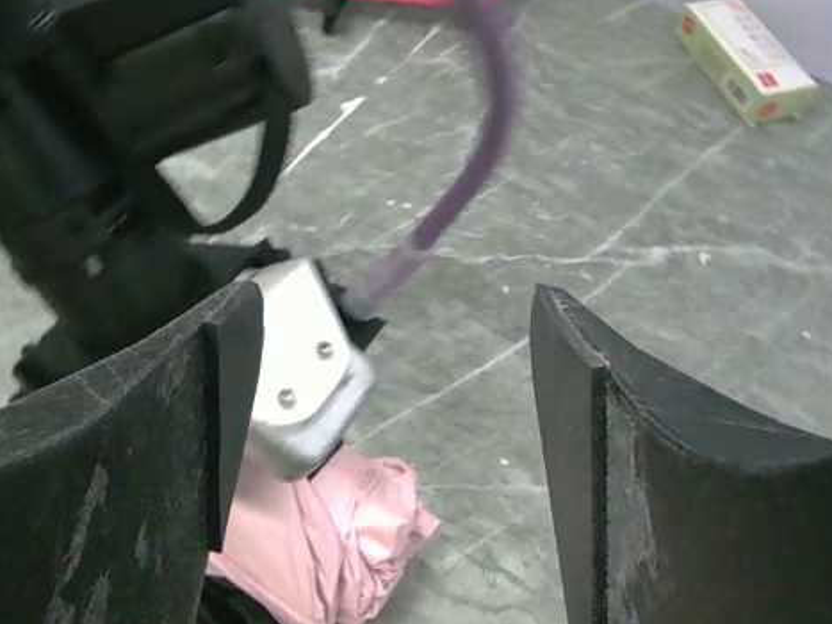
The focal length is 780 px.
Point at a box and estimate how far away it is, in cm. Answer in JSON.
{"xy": [740, 52], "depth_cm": 60.5}
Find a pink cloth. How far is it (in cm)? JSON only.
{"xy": [330, 532], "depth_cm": 31.1}
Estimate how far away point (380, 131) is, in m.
0.54
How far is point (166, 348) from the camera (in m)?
0.11
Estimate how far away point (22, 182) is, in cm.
23.9
